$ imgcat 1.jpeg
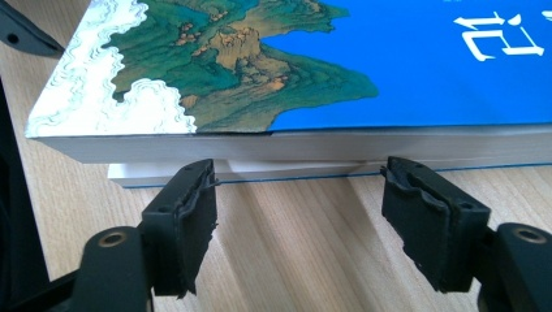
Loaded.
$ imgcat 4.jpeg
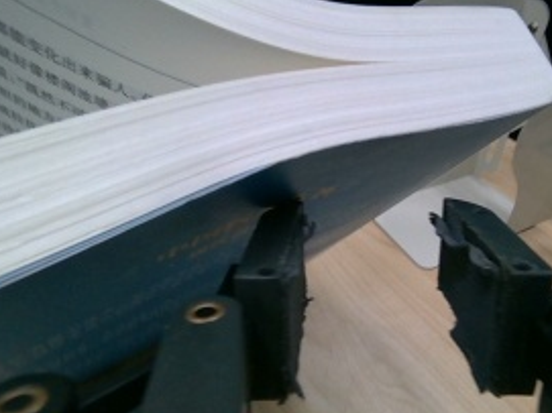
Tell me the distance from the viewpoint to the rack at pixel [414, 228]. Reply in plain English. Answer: Somewhere near 35.9 cm.
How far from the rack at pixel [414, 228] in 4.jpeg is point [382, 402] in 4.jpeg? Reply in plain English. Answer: About 15.8 cm, straight-line.
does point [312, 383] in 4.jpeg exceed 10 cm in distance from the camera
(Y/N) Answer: Y
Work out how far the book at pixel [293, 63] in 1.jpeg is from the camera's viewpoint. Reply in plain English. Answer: Close to 8.3 cm.
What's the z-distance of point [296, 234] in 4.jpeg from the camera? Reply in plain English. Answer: I'd say 8.5 cm.
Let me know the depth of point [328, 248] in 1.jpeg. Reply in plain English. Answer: Somewhere near 11.0 cm.
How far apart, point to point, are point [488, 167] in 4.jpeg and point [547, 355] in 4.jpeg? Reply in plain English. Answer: About 39.3 cm, straight-line.
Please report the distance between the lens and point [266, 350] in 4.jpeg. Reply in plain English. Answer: 7.4 cm or so.
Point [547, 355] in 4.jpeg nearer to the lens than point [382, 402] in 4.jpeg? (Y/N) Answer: Y
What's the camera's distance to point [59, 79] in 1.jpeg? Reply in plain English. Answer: Around 7.5 cm.
